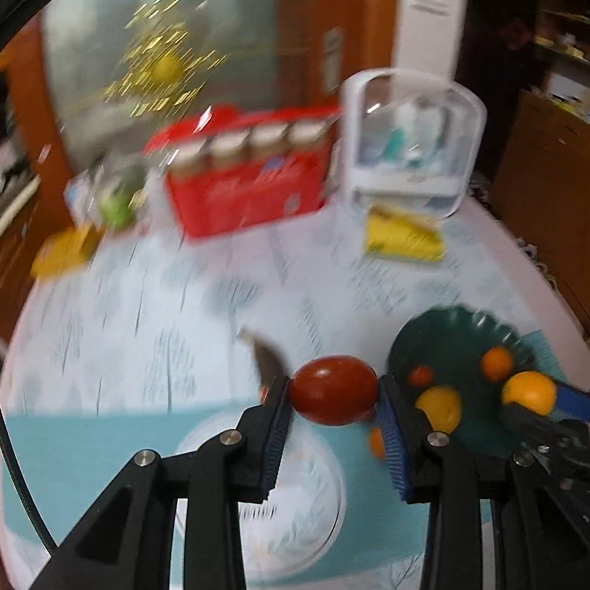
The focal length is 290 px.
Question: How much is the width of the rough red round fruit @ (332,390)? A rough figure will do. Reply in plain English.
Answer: About 0.03 m.

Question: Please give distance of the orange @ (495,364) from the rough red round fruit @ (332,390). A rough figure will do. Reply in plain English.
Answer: My estimate is 0.31 m.

